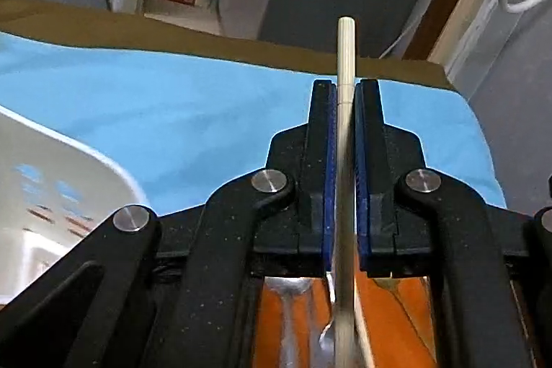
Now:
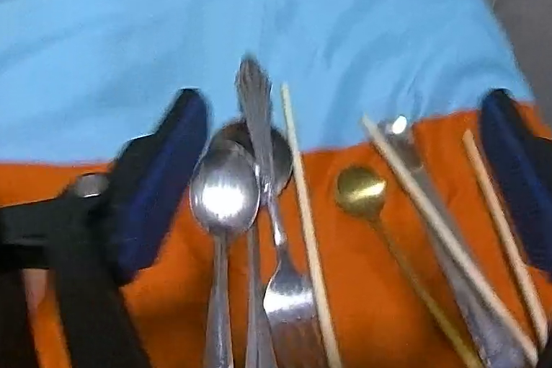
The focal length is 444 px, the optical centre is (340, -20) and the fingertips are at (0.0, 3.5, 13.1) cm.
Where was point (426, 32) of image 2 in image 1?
[434, 150]
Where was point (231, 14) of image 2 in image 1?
[287, 116]
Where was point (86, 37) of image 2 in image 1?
[160, 118]
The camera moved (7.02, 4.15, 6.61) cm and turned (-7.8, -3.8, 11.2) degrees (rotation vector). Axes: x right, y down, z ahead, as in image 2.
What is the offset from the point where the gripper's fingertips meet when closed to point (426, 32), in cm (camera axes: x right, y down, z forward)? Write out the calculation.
Same point in image 1: (434, 150)
Lens distortion: too large to triangulate
Estimated depth ≈ 31.1 cm
Right of the camera = (x - centre x) × depth / focal length = (426 - 340) × 31.1 / 444 = 6.0 cm
Down from the camera = (y - centre y) × depth / focal length = (32 - (-20)) × 31.1 / 444 = 3.6 cm
Offset = (right, down, depth) - fingertips = (6.0, 3.6, 31.1) - (0.0, 3.5, 13.1) = (6.0, 0.1, 18.0) cm
If I closed now, would that point be between the fingertips? no
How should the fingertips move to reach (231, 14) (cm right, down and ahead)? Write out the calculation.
Same point in image 1: (287, 116)
Lens distortion: small
Without the rotation = (287, 116) rotated by (7.8, 3.8, -11.2) degrees = (338, 57)
Shift in x = 338 - 231 = 107 px
Pixels from centre = 338 - 340 = -2 px
Depth = (focal length × move right - pixels from centre × move ahead) / shift = (444 × 7.02 - (-2) × 6.61) / 107 = (3116.88 - (-13.22)) / 107 = 3130.1 / 107 = 29.3 cm
Right of the camera = (x - centre x) × depth / focal length = (231 - 340) × 29.3 / 444 = -7.2 cm
Down from the camera = (y - centre y) × depth / focal length = (14 - (-20)) × 29.3 / 444 = 2.2 cm
Offset = (right, down, depth) - fingertips = (-7.2, 2.2, 29.3) - (0.0, 3.5, 13.1) = (-7.2, -1.3, 16.2) cm
If I closed now, would that point be between the fingertips? no
